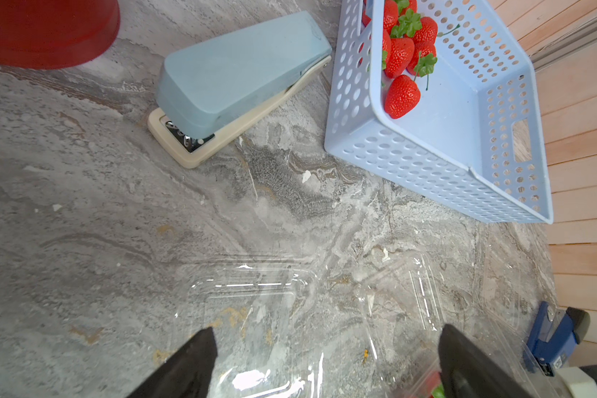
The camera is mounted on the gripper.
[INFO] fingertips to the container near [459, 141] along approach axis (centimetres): 31.3
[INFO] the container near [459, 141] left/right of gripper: right
